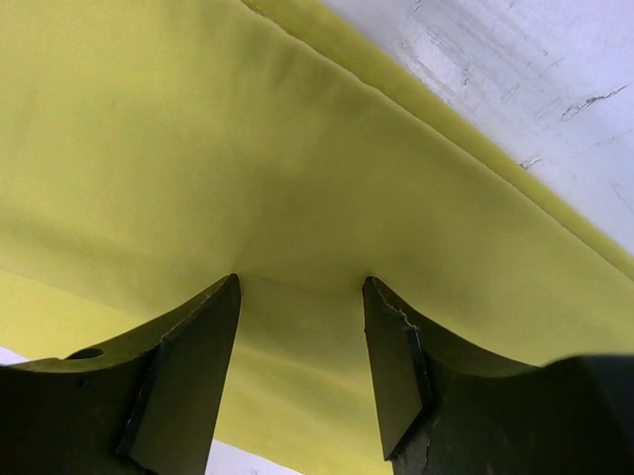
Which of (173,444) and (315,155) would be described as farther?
(315,155)

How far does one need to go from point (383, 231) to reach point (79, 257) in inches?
4.71

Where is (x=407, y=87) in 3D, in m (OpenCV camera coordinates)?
(0.026, -0.046, 0.113)

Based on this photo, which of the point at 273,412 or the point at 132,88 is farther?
the point at 273,412

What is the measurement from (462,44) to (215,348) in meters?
0.112

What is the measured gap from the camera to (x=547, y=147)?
0.117 meters

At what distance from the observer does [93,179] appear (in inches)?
5.37

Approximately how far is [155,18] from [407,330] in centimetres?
11.0

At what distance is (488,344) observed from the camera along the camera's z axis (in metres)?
0.158

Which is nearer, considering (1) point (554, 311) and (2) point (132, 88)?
(2) point (132, 88)

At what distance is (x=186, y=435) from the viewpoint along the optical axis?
9.2 centimetres

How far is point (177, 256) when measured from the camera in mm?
150

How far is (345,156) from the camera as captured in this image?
0.125 metres

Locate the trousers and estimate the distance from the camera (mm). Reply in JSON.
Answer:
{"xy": [248, 148], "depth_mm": 126}

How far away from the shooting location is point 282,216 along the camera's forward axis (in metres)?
0.137

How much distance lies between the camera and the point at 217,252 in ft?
0.484

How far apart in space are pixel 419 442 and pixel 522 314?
95 millimetres

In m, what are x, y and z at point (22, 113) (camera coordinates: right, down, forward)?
(-0.098, -0.043, 0.127)
